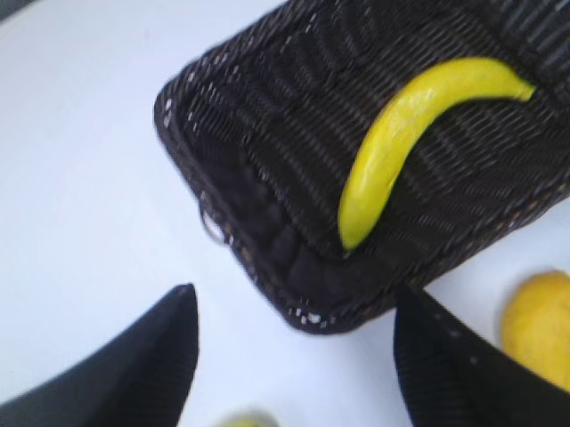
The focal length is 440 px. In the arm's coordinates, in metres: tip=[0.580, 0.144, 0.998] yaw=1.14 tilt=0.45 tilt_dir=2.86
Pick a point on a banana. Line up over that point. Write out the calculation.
Banana: at (401, 133)
Where the gripper would land: (310, 269)
Gap right in the picture ≈ 0.062 m
Gap up in the picture ≈ 0.095 m
Picture right, in the arm's axes = (cos(yaw), sin(yaw)) = (cos(1.14), sin(1.14)) = (0.418, 0.909)
Picture up, in the arm's axes = (-sin(yaw), cos(yaw)) = (-0.909, 0.418)
Move = gap right * picture right + gap up * picture up = 0.062 * (0.418, 0.909) + 0.095 * (-0.909, 0.418) = (-0.060, 0.096) m
Goal = tip + move = (0.580, 0.144) + (-0.060, 0.096) = (0.520, 0.240) m
Length of the move = sqrt((-0.060)^2 + 0.096^2) = 0.113 m
Lined up already (within 0.02 m)? 0.113 >= 0.02, so no
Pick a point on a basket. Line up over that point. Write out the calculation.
Basket: at (234, 221)
Where the gripper would land: (310, 269)
Gap right in the picture ≈ -0.048 m
Gap up in the picture ≈ 0.032 m
Picture right, in the arm's axes = (cos(yaw), sin(yaw)) = (cos(1.14), sin(1.14)) = (0.418, 0.909)
Picture up, in the arm's axes = (-sin(yaw), cos(yaw)) = (-0.909, 0.418)
Move = gap right * picture right + gap up * picture up = -0.048 * (0.418, 0.909) + 0.032 * (-0.909, 0.418) = (-0.049, -0.030) m
Goal = tip + move = (0.580, 0.144) + (-0.049, -0.030) = (0.531, 0.114) m
Length of the move = sqrt((-0.049)^2 + (-0.030)^2) = 0.057 m
Lined up already (within 0.02 m)? 0.057 >= 0.02, so no
